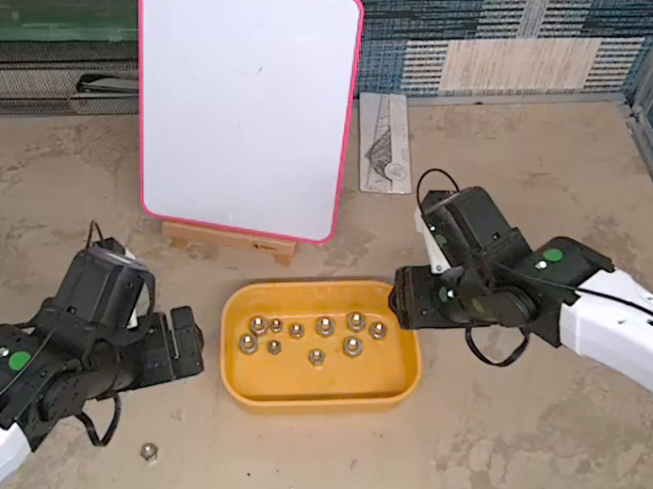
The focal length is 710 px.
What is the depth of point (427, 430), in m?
0.882
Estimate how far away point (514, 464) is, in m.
0.856
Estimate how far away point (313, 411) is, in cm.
89.4
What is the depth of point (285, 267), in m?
1.025
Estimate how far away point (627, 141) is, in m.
1.187
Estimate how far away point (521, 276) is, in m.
0.591
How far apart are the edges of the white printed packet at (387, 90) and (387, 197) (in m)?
0.209
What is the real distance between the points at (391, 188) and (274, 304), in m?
0.283
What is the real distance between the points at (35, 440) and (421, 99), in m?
0.928
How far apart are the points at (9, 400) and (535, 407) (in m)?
0.666
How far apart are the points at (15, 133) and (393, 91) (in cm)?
64.5
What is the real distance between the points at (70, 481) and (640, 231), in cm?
86.0
